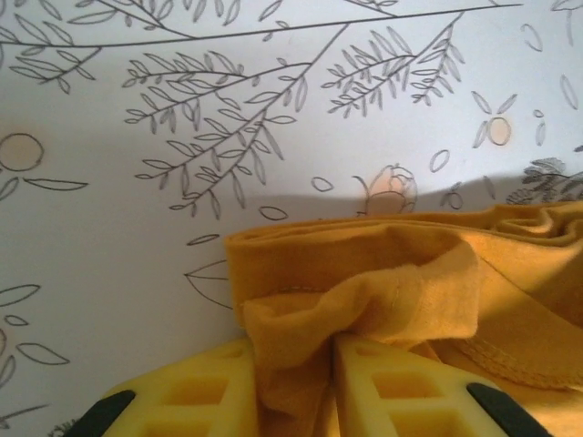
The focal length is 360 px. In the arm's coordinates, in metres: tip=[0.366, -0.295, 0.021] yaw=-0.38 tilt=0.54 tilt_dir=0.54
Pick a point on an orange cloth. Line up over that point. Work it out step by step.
Orange cloth: pixel (373, 264)
Where the gripper would land: (301, 348)
Error right in the image ≈ 0.019 m
Error up in the image ≈ 0.022 m
Image right, in the arm's axes = (cos(yaw), sin(yaw)) = (cos(-0.38), sin(-0.38)) = (0.929, -0.371)
Image up, in the arm's axes = (-sin(yaw), cos(yaw)) = (0.371, 0.929)
Move = error right × image right + error up × image up = 0.019 × (0.929, -0.371) + 0.022 × (0.371, 0.929) = (0.026, 0.013) m
New position = tip + move = (0.366, -0.295) + (0.026, 0.013) = (0.392, -0.282) m
Distance to move = √(0.026² + 0.013²) = 0.029 m
Lined up already (within 0.02 m)? 0.029 ≥ 0.02, so no
